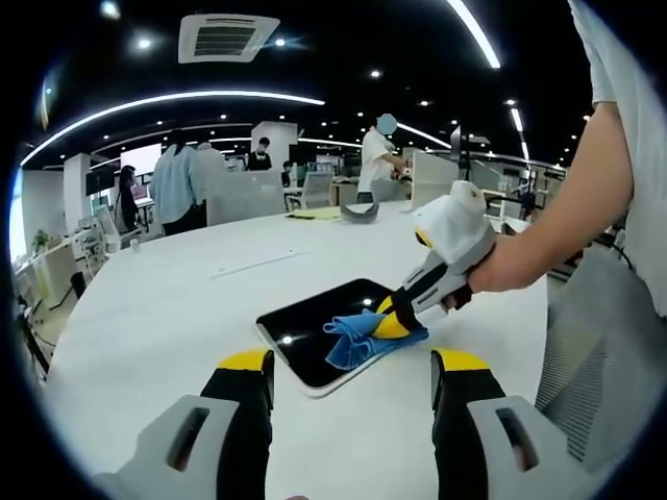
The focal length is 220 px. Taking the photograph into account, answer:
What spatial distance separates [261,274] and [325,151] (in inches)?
236.47

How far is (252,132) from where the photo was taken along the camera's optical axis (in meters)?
5.32

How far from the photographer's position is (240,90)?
302.9cm

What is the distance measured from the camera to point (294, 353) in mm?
244

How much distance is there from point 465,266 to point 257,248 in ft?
1.87

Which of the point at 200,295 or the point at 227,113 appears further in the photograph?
the point at 227,113

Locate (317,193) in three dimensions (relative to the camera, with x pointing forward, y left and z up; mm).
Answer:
(2863, 402, 815)

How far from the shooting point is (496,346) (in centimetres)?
24.2

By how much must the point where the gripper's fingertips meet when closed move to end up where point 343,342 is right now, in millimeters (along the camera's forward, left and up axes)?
(131, 2, -57)

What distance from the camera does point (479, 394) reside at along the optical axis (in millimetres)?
56

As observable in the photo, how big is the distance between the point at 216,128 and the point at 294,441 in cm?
706.7

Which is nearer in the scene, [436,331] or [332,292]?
[436,331]

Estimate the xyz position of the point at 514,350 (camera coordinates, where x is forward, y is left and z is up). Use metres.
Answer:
(0.227, -0.239, -0.138)

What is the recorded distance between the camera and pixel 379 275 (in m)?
0.47

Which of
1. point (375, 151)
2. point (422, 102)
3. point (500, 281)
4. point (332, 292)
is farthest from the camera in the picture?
point (422, 102)

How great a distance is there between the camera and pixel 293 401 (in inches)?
7.25

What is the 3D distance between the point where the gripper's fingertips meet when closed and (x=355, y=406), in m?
0.12

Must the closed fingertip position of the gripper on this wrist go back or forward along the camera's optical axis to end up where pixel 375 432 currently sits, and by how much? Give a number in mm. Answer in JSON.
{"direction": "forward", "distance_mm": 28}

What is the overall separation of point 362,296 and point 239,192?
3.392ft

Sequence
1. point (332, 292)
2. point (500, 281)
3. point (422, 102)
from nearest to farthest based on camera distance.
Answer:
point (500, 281), point (332, 292), point (422, 102)

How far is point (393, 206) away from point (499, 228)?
0.69 meters

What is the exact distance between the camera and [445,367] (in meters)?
0.08

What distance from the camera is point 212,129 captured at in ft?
15.49

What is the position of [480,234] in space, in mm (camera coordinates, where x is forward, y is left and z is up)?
(182, -127, 18)

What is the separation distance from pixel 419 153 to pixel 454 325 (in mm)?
1117

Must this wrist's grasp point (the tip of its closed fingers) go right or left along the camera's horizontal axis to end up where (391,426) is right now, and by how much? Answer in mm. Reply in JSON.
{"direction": "right", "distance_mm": 44}

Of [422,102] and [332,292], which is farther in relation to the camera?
[422,102]
